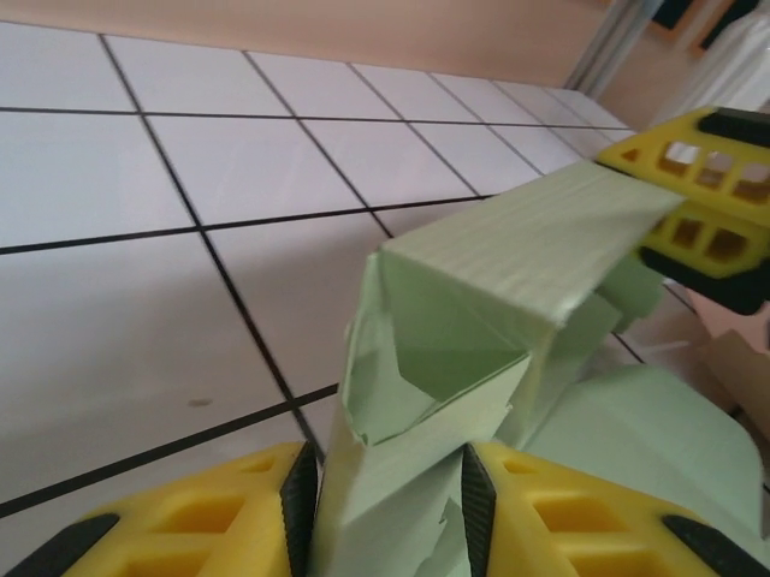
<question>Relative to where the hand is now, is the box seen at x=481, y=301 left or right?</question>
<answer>Right for the box seen at x=481, y=301.</answer>
